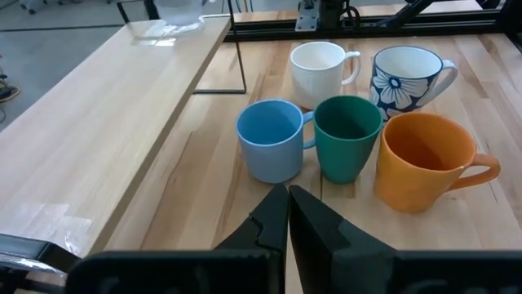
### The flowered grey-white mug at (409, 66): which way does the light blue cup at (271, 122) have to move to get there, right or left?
right

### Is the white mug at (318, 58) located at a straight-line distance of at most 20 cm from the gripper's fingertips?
no

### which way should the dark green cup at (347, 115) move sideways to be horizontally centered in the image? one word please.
left

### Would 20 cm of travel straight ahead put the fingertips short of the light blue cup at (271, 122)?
yes

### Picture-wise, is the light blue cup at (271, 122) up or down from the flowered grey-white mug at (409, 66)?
down

